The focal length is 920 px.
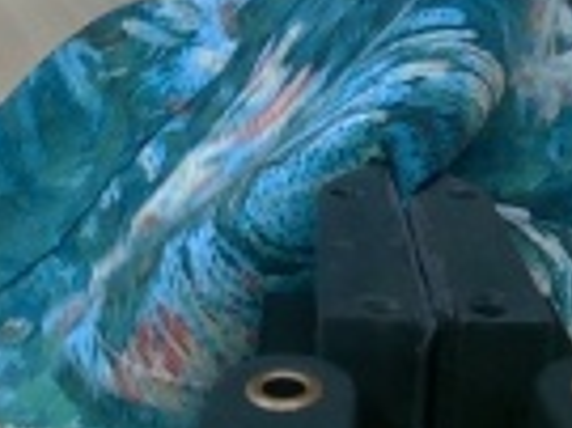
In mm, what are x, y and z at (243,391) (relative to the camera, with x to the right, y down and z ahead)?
(-3, 14, 71)

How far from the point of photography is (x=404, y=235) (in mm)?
96

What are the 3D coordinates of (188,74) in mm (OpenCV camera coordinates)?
(-28, -41, 266)

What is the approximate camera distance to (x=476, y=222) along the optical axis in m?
0.100

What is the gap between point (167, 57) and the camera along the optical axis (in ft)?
0.895

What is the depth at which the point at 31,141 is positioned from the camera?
0.276 m

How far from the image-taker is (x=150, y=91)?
268mm

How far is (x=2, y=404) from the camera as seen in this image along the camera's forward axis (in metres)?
0.237

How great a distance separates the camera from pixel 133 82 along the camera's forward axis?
0.893ft

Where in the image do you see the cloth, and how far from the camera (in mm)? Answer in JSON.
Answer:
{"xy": [353, 141], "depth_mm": 148}

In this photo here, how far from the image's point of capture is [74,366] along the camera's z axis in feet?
0.721
